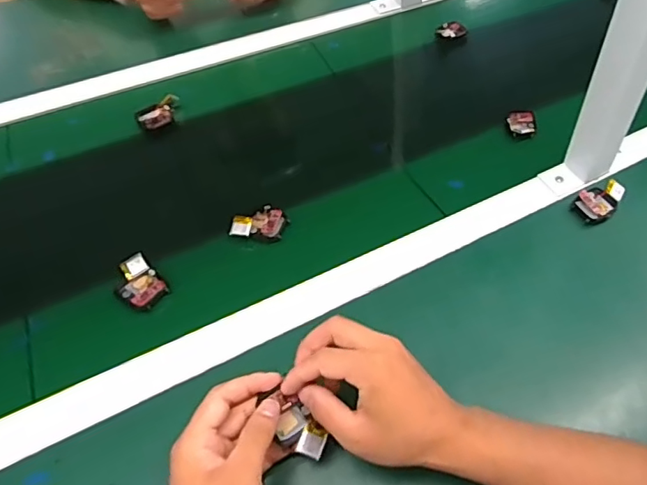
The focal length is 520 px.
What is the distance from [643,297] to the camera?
0.475 m

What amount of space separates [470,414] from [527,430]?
0.137 feet

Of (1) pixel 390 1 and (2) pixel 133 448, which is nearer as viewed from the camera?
(2) pixel 133 448

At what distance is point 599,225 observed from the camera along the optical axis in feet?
1.707

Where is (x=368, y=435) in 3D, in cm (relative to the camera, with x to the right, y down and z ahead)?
(3.4, 13.1, 37.4)

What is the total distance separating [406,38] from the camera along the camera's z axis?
858 mm

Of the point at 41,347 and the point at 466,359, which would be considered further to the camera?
the point at 41,347

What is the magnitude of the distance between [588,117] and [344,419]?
0.383m

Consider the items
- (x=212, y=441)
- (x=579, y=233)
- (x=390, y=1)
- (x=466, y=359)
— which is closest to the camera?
(x=212, y=441)

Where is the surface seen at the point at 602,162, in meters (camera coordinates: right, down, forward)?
(0.313, -0.089, 0.537)

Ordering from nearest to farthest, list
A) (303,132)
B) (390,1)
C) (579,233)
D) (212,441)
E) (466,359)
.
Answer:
(212,441) → (466,359) → (579,233) → (390,1) → (303,132)

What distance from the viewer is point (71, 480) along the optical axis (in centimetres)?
46.7

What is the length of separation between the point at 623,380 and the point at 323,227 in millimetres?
327

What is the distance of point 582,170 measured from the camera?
55.1cm

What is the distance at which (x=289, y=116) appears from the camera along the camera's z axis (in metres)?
1.145

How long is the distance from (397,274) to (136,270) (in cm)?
25.3

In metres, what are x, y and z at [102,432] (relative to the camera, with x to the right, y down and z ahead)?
(-0.174, 0.152, 0.488)

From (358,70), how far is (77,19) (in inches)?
20.34

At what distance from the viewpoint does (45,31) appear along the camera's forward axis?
85.1 centimetres

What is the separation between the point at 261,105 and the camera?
1.127 m

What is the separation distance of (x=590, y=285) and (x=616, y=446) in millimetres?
174

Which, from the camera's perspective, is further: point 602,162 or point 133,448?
point 602,162

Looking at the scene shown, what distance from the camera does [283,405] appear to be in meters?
0.424
